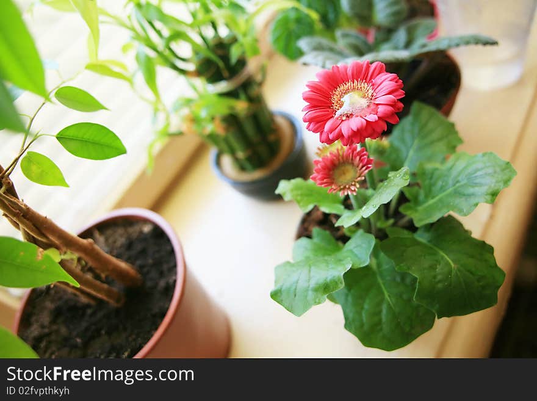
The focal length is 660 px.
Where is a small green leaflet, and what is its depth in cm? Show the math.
Pixel: (448, 267)
Opposite edges: (392, 233), (497, 298)
Apparent size = √((497 - 392)² + (298 - 233)²) = 123 px
Real size ≈ 9.4 cm
Depth = focal length · real size / apparent size = 660 · 9.4 / 123 = 50.4 cm
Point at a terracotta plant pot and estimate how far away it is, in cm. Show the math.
Pixel: (184, 309)
Opposite edges: (104, 217), (217, 356)
Apparent size = √((217 - 104)² + (356 - 217)²) = 179 px
Real size ≈ 15.9 cm
Depth = focal length · real size / apparent size = 660 · 15.9 / 179 = 58.6 cm
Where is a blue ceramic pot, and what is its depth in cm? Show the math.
Pixel: (274, 177)
Opposite edges: (235, 189), (305, 149)
Apparent size = √((305 - 235)² + (189 - 149)²) = 81 px
Real size ≈ 8.8 cm
Depth = focal length · real size / apparent size = 660 · 8.8 / 81 = 71.7 cm
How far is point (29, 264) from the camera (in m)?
0.439
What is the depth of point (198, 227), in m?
0.771
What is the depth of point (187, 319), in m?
0.571
